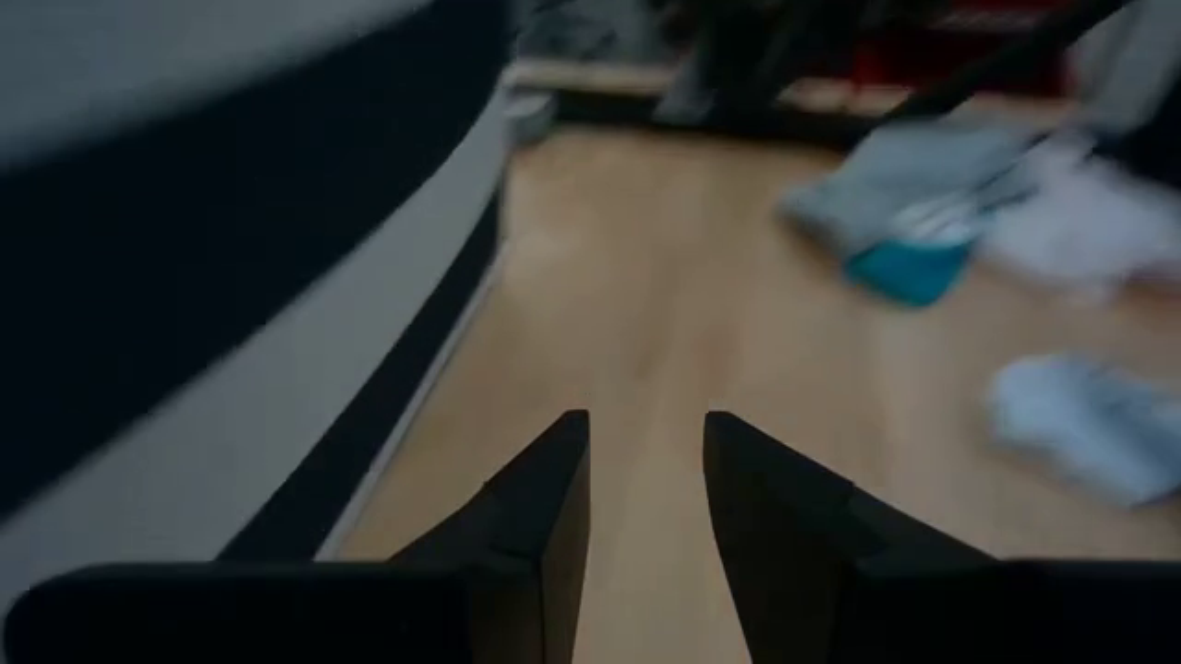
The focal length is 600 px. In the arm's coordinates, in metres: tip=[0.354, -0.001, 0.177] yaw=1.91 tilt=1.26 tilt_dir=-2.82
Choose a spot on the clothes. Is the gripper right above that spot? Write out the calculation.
Clothes: at (921, 203)
Going straight down, the gripper lands: below the image
Offset right in the image ≈ 0.222 m
Offset up in the image ≈ 0.314 m
Image right, in the arm's axes = (cos(yaw), sin(yaw)) = (cos(1.91), sin(1.91)) = (-0.333, 0.943)
Image up, in the arm's axes = (-sin(yaw), cos(yaw)) = (-0.943, -0.333)
Move = offset right × image right + offset up × image up = 0.222 × (-0.333, 0.943) + 0.314 × (-0.943, -0.333) = (-0.370, 0.105) m
New position = tip + move = (0.354, -0.001) + (-0.370, 0.105) = (-0.016, 0.104) m
Length of the move = √((-0.370)² + 0.105²) = 0.385 m
Lined up (within 0.02 m)? 0.385 ≥ 0.02, so no
